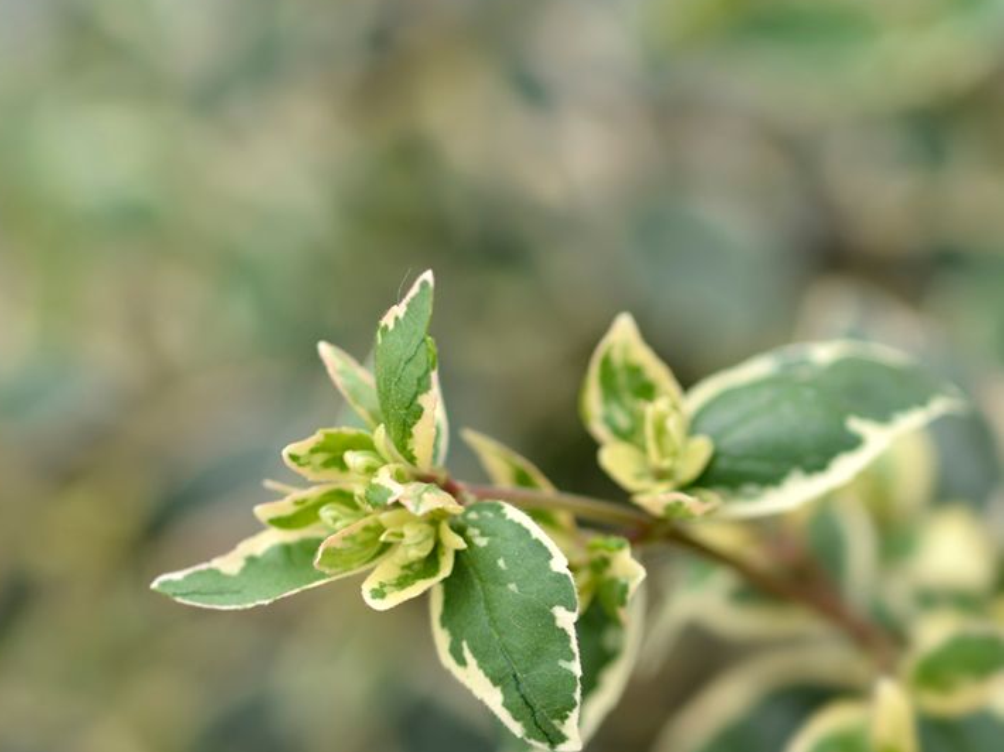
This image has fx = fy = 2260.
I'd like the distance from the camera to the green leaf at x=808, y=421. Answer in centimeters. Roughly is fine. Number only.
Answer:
25
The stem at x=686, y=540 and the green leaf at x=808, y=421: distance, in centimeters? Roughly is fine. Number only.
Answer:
2
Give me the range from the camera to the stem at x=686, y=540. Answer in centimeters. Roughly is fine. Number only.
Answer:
25
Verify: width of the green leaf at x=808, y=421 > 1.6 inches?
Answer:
No
